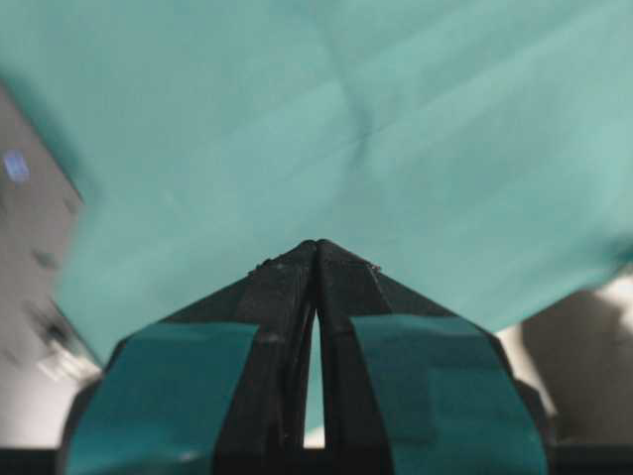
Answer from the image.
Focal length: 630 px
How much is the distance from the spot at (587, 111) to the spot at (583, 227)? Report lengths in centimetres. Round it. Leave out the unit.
10

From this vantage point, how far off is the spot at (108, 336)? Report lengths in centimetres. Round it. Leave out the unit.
12

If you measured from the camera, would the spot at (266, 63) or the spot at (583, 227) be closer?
spot at (266, 63)

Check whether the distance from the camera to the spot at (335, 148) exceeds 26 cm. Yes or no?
yes

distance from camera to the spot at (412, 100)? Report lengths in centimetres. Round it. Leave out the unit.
44

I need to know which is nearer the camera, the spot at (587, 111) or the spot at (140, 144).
spot at (140, 144)

